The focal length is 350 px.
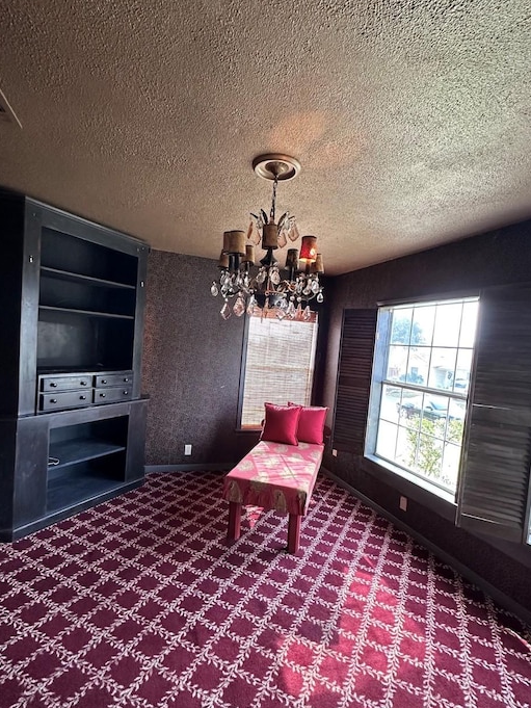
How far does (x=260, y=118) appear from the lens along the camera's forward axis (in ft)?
4.89

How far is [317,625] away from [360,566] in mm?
748

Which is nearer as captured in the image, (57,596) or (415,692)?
(415,692)

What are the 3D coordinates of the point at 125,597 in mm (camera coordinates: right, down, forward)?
(-863, 1495, 2088)

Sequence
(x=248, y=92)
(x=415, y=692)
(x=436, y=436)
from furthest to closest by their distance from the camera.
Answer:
(x=436, y=436) → (x=415, y=692) → (x=248, y=92)

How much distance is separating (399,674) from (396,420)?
226 cm

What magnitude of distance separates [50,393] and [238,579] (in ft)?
6.56

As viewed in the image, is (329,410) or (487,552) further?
(329,410)

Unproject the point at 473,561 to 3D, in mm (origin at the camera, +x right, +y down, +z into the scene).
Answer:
(1523, 1534, 2604)

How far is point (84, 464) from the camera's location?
146 inches

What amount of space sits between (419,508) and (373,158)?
9.20ft

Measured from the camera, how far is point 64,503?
2.96m

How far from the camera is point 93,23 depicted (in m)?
1.09

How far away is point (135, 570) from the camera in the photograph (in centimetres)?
234

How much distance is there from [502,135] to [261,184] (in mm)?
1172

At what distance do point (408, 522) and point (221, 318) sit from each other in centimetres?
289

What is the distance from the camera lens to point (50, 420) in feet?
9.01

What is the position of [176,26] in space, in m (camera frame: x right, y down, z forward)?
(-0.27, -0.98, 1.09)

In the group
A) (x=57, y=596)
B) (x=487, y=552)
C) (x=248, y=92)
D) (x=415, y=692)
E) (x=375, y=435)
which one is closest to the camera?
(x=248, y=92)

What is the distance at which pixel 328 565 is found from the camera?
2.63 meters

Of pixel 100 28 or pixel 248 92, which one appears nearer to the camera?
pixel 100 28

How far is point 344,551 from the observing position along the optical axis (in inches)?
112

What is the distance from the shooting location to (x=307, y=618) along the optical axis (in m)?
2.08
